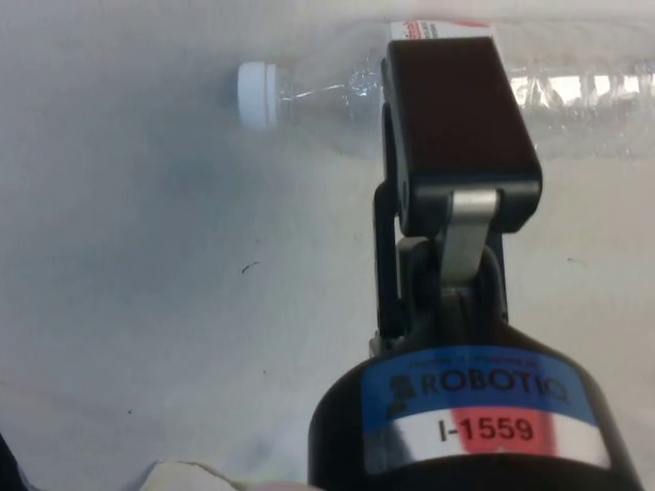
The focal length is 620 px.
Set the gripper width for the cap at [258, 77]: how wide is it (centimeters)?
Looks like 1.8 centimeters.
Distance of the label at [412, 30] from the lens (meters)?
It's about 0.289 meters away.
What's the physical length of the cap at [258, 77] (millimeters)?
I make the cap at [258, 77] about 31 millimeters.
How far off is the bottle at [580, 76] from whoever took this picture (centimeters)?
About 27.8 centimeters from the camera.
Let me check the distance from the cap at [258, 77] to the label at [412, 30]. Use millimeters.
approx 75 millimeters
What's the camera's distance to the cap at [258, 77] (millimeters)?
Looks like 294 millimeters.
